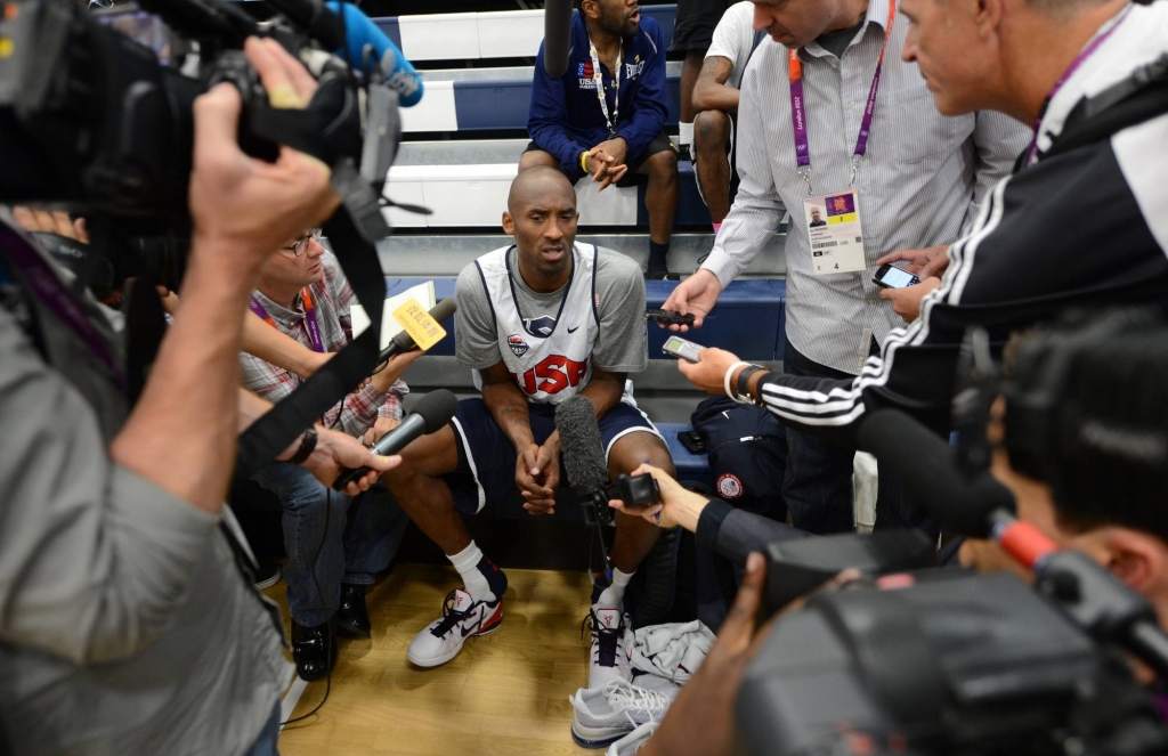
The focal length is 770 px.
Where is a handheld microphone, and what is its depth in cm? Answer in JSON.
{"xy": [584, 464], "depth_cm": 168.4}
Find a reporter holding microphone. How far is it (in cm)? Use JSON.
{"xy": [302, 500], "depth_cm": 178.8}
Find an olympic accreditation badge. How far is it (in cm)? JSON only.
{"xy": [834, 234], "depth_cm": 159.0}
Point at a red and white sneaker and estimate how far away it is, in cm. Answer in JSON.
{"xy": [454, 628], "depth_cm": 188.5}
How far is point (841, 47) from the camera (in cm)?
149.8
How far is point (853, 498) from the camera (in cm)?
177.0
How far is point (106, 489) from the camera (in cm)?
72.0
